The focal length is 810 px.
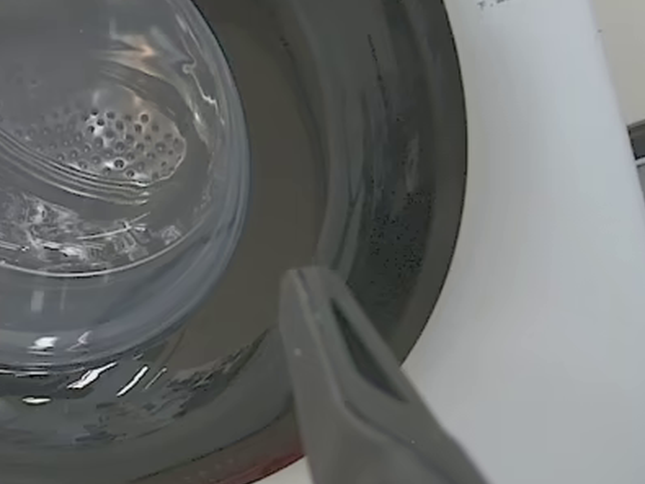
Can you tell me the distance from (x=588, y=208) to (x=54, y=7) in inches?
10.75

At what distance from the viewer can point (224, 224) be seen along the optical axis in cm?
40.2

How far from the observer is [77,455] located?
1.553 feet

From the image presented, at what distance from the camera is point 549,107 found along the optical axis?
38.3 centimetres

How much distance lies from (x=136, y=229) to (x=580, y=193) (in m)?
0.226

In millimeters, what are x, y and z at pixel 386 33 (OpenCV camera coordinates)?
(25, -83, 329)

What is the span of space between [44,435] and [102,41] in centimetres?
24.1

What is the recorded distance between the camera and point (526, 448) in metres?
0.495

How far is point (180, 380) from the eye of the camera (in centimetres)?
43.6

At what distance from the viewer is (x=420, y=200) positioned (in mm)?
370

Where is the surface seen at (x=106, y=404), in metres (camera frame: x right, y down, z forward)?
(-0.123, 0.095, 0.458)

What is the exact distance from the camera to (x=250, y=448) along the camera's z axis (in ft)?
1.465

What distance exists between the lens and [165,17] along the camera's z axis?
0.371 metres

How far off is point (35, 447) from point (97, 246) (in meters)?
0.131

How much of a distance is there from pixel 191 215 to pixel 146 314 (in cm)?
6.4

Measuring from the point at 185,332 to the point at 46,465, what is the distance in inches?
5.56

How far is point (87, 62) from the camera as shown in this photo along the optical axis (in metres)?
0.405

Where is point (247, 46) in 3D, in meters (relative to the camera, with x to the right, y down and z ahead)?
(-0.031, -0.082, 0.334)
